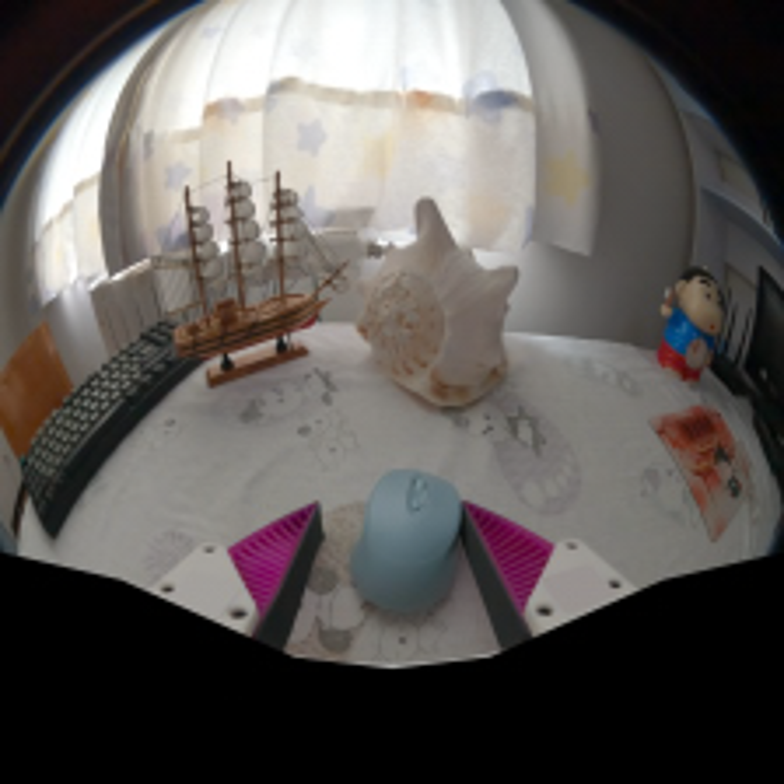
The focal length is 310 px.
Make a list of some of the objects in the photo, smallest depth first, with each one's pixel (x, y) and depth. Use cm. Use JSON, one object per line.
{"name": "large white seashell", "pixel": [432, 316], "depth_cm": 27.9}
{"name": "wooden model sailing ship", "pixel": [229, 323], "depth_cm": 28.0}

